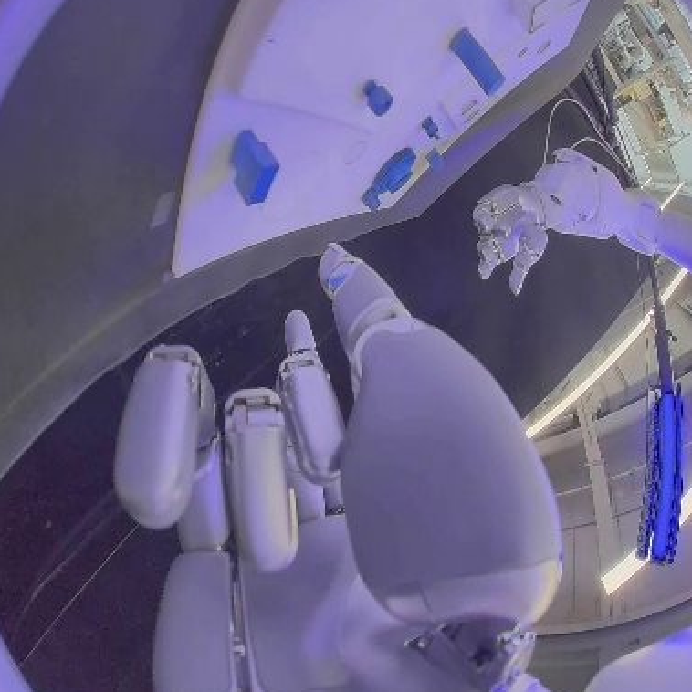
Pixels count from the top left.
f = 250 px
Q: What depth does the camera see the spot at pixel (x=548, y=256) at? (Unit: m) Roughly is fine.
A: 0.92 m
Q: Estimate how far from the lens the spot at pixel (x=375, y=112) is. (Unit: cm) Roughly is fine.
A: 11 cm
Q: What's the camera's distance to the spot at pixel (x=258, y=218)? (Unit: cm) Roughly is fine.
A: 18 cm
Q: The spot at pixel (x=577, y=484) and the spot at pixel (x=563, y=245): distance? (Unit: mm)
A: 2227 mm
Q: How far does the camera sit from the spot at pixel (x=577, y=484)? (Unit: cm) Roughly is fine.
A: 168 cm
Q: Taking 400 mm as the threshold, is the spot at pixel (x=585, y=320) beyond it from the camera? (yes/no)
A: yes
